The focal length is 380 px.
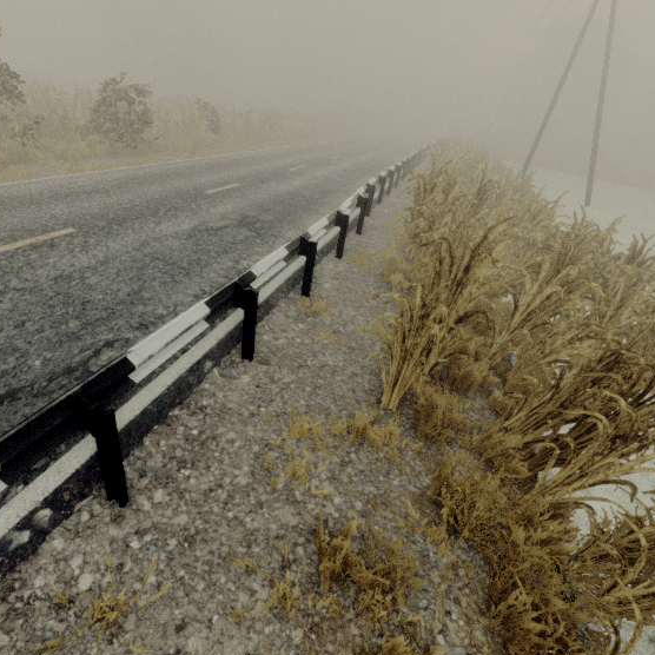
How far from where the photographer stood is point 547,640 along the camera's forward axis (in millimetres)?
2325

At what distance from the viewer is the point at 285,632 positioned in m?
2.28

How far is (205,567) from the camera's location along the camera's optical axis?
98.1 inches

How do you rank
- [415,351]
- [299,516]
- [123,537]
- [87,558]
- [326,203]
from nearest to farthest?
[87,558], [123,537], [299,516], [415,351], [326,203]

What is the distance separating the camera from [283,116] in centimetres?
2901

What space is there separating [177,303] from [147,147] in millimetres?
14084

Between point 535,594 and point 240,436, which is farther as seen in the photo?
point 240,436

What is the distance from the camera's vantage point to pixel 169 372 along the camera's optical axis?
12.4ft

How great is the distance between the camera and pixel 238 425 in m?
3.57

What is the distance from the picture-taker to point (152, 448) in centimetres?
314

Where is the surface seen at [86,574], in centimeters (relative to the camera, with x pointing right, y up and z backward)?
(-151, -154, -230)

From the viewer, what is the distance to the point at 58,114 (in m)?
13.3

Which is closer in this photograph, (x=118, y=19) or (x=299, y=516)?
(x=299, y=516)

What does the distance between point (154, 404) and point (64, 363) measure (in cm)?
104

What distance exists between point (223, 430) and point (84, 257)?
12.6ft

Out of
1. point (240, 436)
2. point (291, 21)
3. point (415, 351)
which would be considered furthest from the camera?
point (291, 21)

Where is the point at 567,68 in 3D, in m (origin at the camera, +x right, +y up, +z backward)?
(12.32, 13.36, -19.86)

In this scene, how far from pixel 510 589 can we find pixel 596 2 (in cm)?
2623

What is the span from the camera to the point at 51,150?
12.3m

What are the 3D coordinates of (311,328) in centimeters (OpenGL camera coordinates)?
(-24, 0, -531)

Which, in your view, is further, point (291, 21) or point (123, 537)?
point (291, 21)
